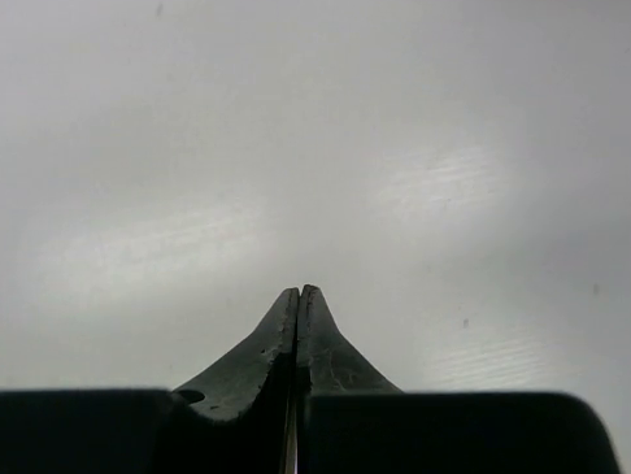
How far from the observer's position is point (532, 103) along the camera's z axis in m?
0.35

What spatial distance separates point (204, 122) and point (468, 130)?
0.607 feet

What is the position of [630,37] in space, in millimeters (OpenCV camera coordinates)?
(216, -137, 345)

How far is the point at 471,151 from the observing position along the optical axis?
0.35 m

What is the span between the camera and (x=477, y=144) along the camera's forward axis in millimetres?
352

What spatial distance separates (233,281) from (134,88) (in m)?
0.15

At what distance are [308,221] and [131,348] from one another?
0.16 meters

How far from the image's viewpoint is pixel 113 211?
0.37m

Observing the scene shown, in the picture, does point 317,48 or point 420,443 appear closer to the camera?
point 420,443

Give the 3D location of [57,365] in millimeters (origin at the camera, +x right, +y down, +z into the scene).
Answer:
(-188, 94, 373)

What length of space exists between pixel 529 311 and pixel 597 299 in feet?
0.16

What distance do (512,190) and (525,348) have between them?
0.11 meters

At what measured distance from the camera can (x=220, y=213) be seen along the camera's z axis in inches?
14.35

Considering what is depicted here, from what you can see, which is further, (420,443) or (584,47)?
(584,47)

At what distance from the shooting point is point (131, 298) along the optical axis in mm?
369

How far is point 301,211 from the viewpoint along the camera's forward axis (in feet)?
1.18

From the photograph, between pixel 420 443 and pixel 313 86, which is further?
pixel 313 86

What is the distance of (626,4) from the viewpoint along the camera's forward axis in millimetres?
345

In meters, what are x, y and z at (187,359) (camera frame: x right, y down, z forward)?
(-0.091, 0.087, 0.367)

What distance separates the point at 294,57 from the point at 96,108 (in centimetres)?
14.7

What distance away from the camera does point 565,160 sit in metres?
0.35
